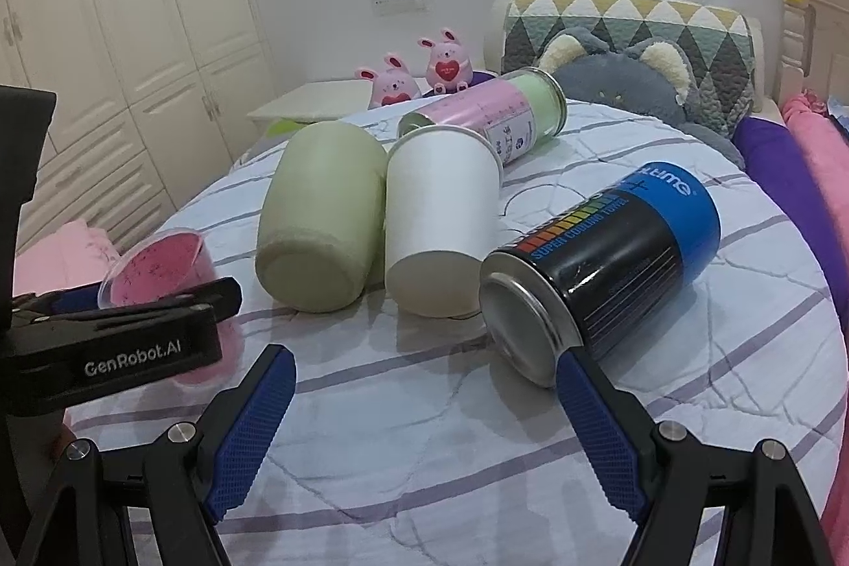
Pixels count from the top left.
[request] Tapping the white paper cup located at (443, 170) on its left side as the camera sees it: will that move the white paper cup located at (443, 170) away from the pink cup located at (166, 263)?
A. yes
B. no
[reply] A
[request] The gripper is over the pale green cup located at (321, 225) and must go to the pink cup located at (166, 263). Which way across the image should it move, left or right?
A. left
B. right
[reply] A
